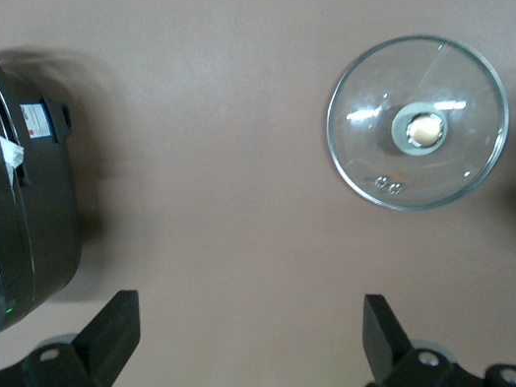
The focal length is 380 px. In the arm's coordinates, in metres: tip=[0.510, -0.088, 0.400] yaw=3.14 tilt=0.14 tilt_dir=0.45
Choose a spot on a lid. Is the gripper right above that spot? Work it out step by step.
Lid: pixel (418, 112)
Where the gripper would land: (302, 172)
Error right in the image ~ 0.150 m
Error up in the image ~ 0.084 m
Image right, in the arm's axes = (cos(yaw), sin(yaw)) = (cos(3.14), sin(3.14)) = (-1.000, 0.002)
Image up, in the arm's axes = (-sin(yaw), cos(yaw)) = (-0.002, -1.000)
Move = error right * image right + error up * image up = 0.150 * (-1.000, 0.002) + 0.084 * (-0.002, -1.000) = (-0.150, -0.084) m
Goal = tip + move = (0.510, -0.088) + (-0.150, -0.084) = (0.360, -0.172) m
Distance to move = sqrt((-0.150)**2 + (-0.084)**2) = 0.172 m
Lined up (within 0.02 m)? 0.172 >= 0.02, so no
